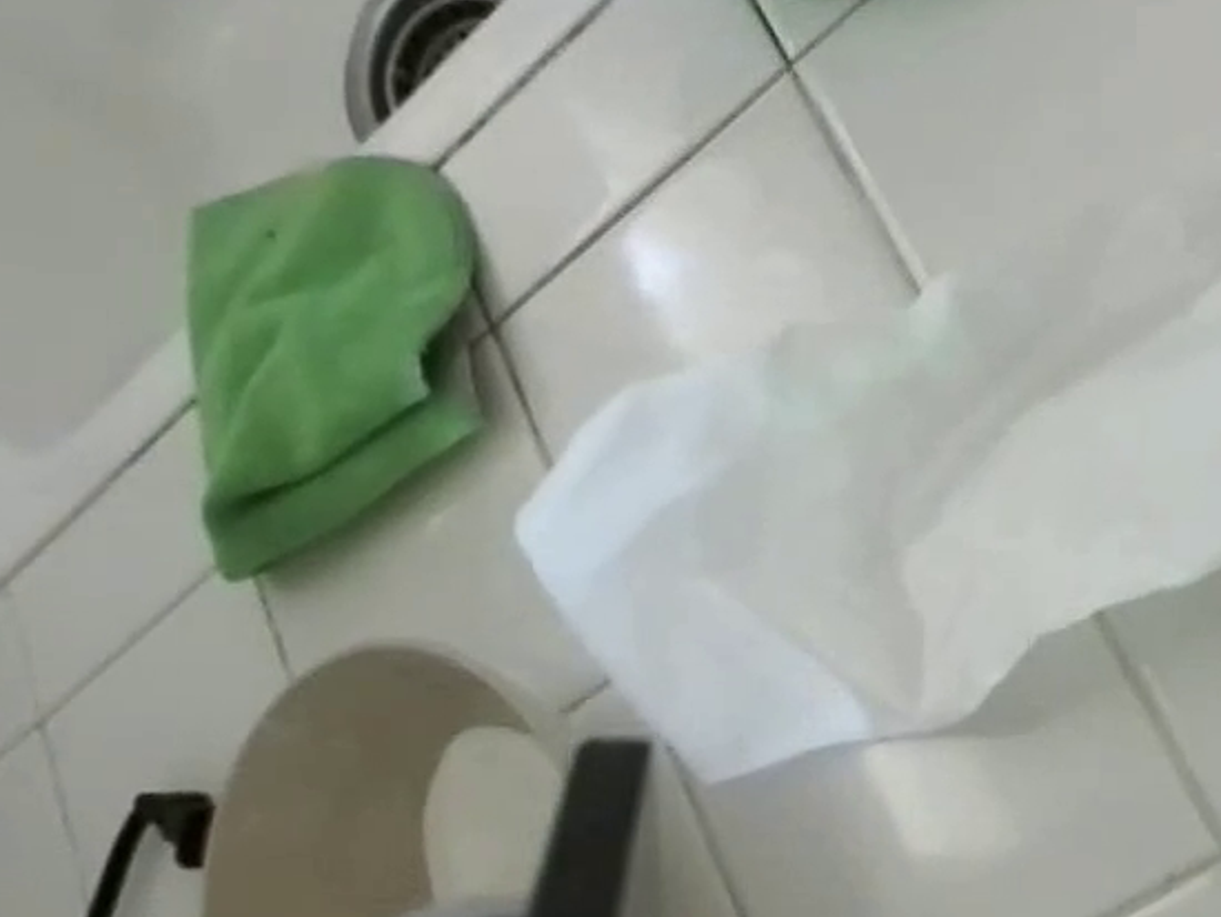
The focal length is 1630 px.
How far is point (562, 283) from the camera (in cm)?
44.9
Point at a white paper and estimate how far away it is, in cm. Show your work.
Location: (1004, 478)
Opposite edges: (928, 286), (1074, 622)
Size in the image = sqrt((1074 - 928)**2 + (622 - 286)**2) = 366 px
Real size ~ 7.9 cm
Distance = focal length * real size / size in the image = 1630 * 7.9 / 366 = 35.2 cm
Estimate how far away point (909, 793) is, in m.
0.37
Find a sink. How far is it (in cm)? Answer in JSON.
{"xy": [52, 167], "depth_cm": 75.8}
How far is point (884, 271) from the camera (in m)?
0.39
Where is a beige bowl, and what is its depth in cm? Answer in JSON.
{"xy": [316, 787], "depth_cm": 40.5}
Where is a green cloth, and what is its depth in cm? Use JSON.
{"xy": [316, 345], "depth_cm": 45.9}
